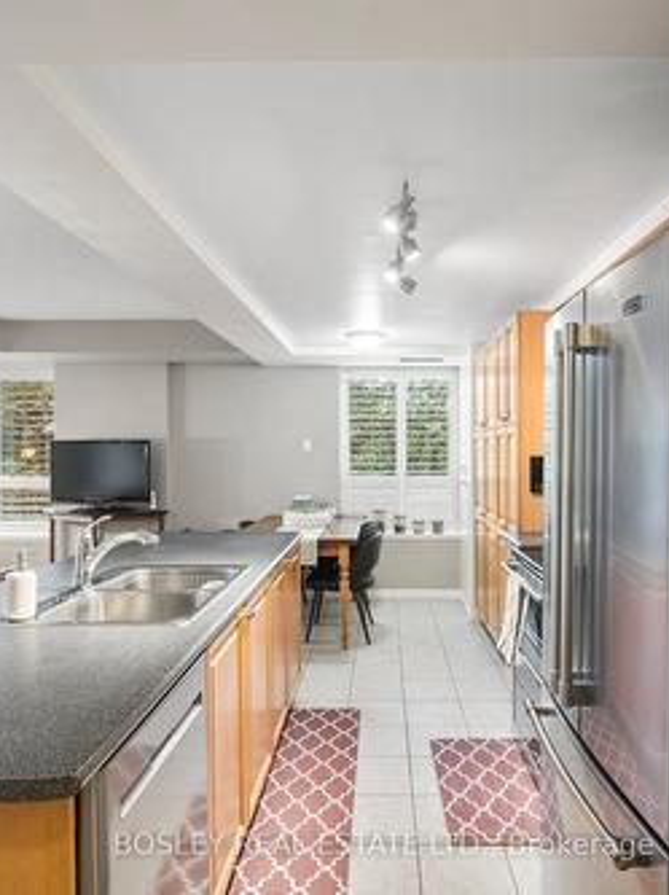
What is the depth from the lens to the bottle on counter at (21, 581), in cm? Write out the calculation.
Edge pixels: (20, 549), (22, 621)
True size parallel to the image plane: about 21.5 cm
Size in the image = sqrt((22 - 20)^2 + (621 - 549)^2) = 72 px
Focal length: about 610 px
Depth = focal length * true size / size in the image = 610 * 21.5 / 72 = 182.2 cm
